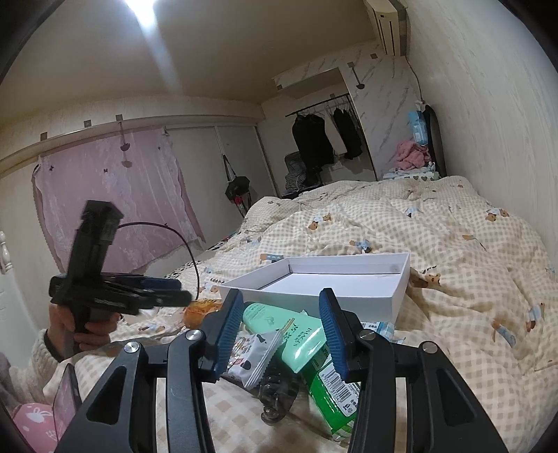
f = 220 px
3D distance between the spot at pixel <220, 157> and the spot at pixel <340, 73>: 5.5 ft
the spot at pixel <340, 73> depth value: 5.5 ft
the spot at pixel <180, 227> behind the spot at pixel <305, 194> (depth): 1.1 ft
the spot at pixel <180, 227> to the spot at pixel <375, 162> dist: 6.7 ft
depth at the spot at pixel <375, 162>: 6.5 ft
farther of the spot at pixel <146, 267> and the spot at pixel <220, 157>: the spot at pixel <220, 157>
the spot at pixel <217, 80> distance to camera: 5.7 ft
